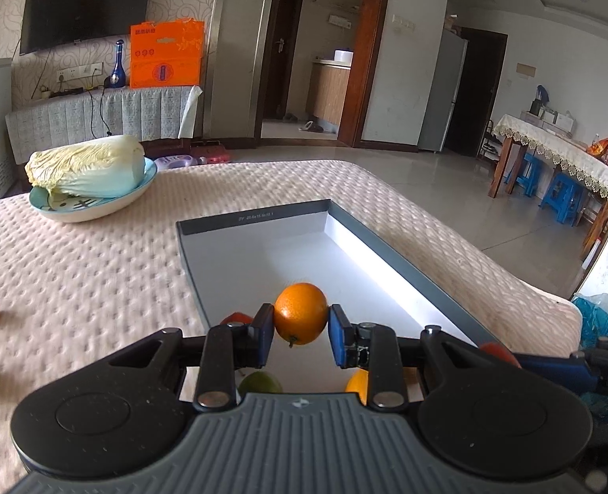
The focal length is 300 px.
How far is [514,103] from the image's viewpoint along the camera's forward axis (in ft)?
9.434

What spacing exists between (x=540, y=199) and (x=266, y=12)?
3.354m

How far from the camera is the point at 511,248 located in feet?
5.075

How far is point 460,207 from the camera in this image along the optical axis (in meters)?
1.910

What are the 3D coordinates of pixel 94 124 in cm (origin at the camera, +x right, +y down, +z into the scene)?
(-114.2, -65.9, 120.6)

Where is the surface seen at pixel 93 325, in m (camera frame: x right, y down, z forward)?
(-0.170, 0.064, 0.188)

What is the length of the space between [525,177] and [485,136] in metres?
1.031

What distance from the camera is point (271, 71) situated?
2.962 meters

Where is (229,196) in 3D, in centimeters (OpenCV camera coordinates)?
(-10.4, -7.1, 40.1)

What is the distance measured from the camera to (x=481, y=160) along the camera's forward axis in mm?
3489

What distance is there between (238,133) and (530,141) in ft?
7.513

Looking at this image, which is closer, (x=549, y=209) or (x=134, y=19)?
(x=134, y=19)

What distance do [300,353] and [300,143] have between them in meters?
2.511

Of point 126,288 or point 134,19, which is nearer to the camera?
point 126,288

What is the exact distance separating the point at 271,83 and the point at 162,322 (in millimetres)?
3462

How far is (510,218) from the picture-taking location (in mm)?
1944

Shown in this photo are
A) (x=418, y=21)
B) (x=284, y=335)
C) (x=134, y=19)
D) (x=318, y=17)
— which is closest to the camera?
(x=284, y=335)

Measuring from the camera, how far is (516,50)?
2530 mm

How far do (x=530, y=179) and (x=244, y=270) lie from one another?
356.6 centimetres

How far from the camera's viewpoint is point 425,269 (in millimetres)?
321

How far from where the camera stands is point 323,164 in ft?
1.886

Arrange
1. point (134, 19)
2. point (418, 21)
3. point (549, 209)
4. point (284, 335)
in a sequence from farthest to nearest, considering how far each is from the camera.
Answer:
point (549, 209), point (418, 21), point (134, 19), point (284, 335)

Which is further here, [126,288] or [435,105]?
[435,105]
